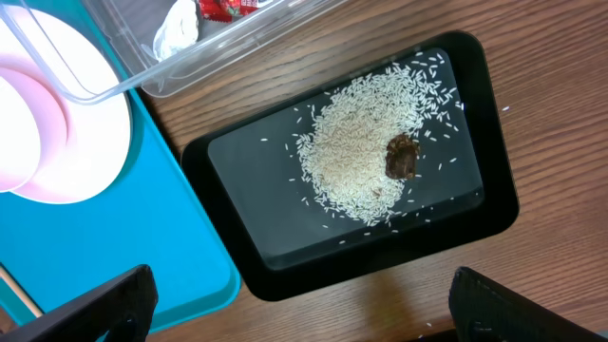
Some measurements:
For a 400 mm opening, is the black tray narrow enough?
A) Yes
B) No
A)
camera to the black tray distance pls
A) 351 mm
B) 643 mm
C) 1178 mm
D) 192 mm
A)
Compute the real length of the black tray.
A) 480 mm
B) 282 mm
B)
